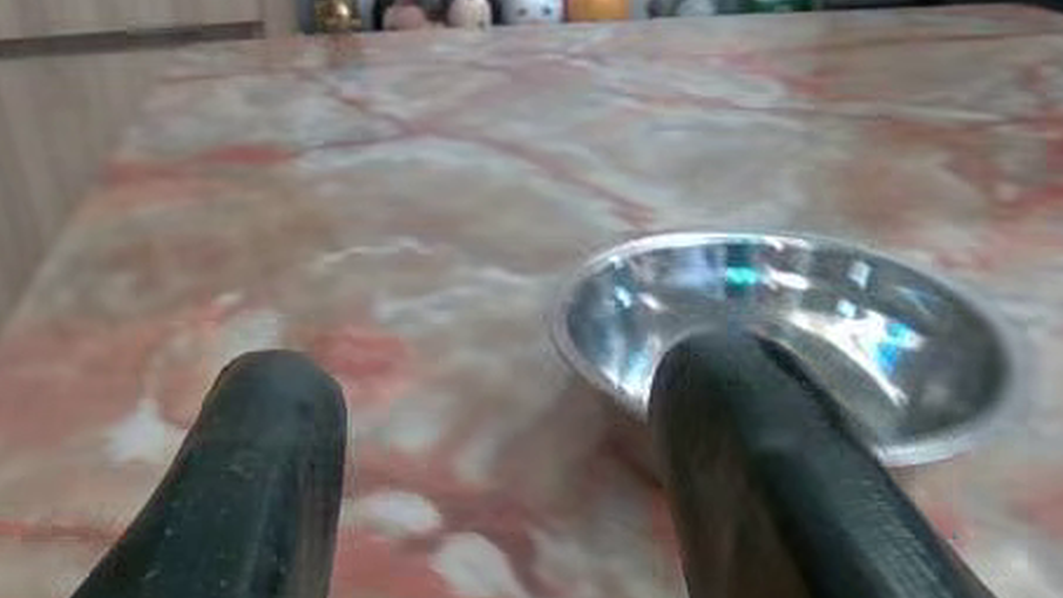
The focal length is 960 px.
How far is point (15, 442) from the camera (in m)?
0.35
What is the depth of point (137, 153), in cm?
63.2
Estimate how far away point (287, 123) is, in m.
0.68
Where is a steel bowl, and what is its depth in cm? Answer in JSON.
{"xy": [909, 350], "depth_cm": 32.2}
